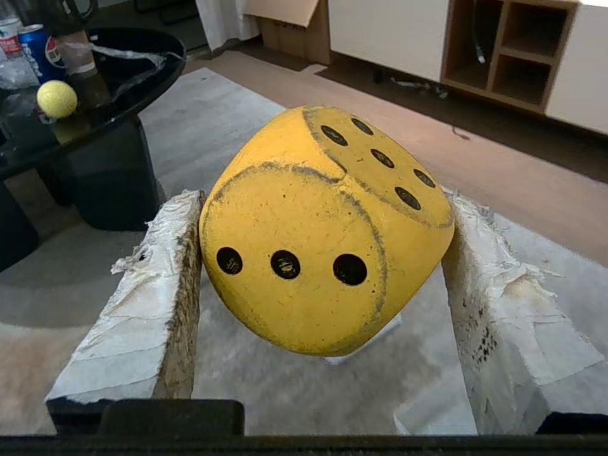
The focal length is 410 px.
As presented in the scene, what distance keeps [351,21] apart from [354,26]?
1.05 inches

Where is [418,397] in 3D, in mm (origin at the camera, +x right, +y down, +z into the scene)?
(202, 301, 727)

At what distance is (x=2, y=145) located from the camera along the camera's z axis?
2.224ft

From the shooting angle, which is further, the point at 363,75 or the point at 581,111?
the point at 363,75

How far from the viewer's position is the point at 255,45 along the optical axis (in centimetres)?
225.4

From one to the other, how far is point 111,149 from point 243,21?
1467mm

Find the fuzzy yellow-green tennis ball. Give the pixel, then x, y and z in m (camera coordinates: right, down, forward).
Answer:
[56,99], at (-0.438, -0.227, 0.698)

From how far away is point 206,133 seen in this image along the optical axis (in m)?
1.55

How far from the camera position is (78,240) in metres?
1.13

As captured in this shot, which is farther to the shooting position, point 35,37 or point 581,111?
point 581,111

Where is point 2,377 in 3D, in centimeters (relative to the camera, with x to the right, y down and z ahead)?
(-63.7, 31.4, 82.1)

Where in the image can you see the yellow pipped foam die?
(323, 234)

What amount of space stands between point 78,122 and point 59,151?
0.09 metres

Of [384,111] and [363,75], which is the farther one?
[363,75]

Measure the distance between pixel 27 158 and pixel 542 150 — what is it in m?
1.35

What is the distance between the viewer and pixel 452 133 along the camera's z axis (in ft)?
4.59

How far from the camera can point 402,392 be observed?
73.6cm

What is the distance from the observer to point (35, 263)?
1075 mm

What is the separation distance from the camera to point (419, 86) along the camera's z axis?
5.503 feet
